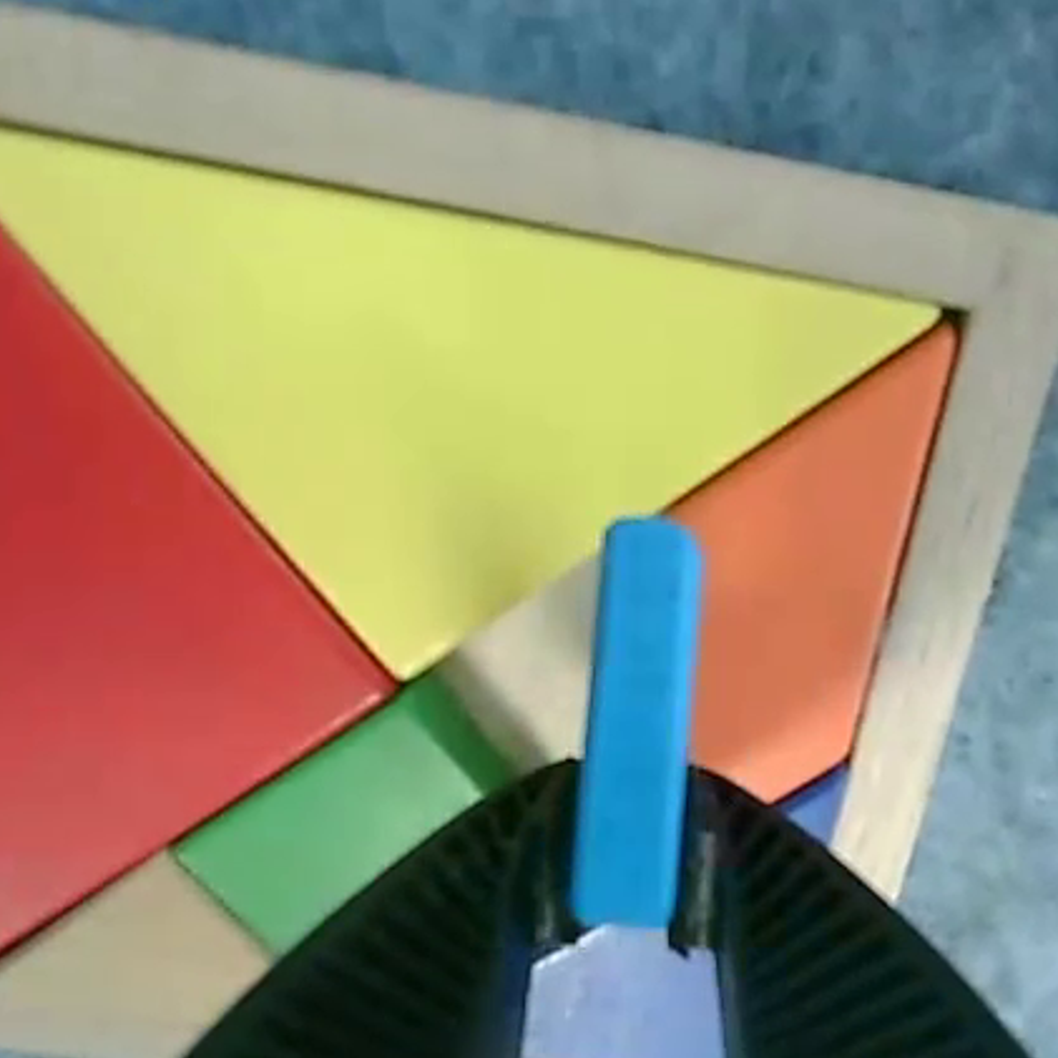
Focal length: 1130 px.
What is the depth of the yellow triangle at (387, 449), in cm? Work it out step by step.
True size ~ 4.4 cm
Endpoints: (352, 631), (434, 207)
Size in the image = sqrt((434 - 352)**2 + (631 - 207)**2) = 432 px
Distance = focal length * true size / size in the image = 1130 * 4.4 / 432 = 11.5 cm
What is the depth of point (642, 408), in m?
0.11
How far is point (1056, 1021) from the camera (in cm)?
15.4
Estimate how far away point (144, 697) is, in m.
0.12
